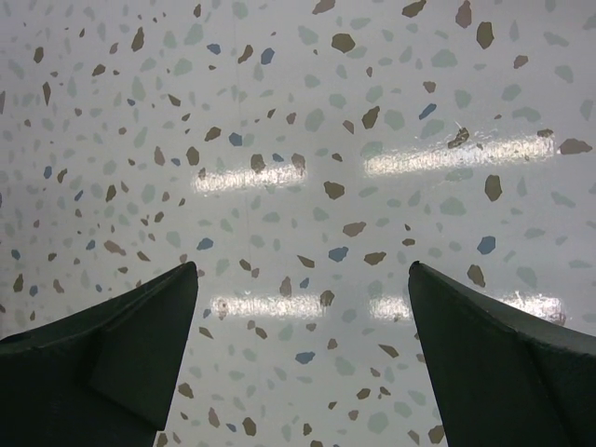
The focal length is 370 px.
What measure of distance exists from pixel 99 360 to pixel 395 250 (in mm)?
262

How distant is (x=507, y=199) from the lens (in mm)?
284

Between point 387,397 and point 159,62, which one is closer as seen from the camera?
point 387,397

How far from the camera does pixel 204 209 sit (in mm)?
363

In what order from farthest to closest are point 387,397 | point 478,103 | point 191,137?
point 191,137 → point 387,397 → point 478,103

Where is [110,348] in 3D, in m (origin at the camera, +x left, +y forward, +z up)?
(0.045, 0.083, -0.027)

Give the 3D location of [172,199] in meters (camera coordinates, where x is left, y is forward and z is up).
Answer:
(0.136, 0.374, 0.030)

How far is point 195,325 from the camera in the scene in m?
0.373

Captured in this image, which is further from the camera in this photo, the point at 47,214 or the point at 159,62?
the point at 47,214

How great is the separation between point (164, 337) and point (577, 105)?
31.5cm

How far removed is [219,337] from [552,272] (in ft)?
0.981

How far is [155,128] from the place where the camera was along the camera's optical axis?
0.375 metres

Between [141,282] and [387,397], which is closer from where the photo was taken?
[387,397]

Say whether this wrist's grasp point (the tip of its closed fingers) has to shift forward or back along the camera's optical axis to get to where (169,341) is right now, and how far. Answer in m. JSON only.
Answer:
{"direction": "back", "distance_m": 0.031}

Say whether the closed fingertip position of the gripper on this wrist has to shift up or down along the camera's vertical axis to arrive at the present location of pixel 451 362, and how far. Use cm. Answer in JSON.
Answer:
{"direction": "down", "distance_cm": 2.2}

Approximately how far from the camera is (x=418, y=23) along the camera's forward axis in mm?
296

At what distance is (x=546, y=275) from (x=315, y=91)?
9.48 inches

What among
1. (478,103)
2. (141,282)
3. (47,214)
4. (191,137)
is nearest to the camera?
(478,103)

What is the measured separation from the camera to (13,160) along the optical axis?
1.438 feet

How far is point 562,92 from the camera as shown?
0.270 metres

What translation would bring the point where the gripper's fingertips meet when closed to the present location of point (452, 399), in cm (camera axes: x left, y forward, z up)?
(-4.4, -4.3, -3.2)

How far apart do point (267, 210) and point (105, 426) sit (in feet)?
0.883

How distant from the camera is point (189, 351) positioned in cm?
37.7

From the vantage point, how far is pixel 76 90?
404mm

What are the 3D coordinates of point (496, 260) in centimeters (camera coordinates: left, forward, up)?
(-15.2, 28.8, -2.5)

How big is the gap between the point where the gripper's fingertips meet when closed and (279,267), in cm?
19.6

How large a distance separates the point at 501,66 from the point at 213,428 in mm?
423
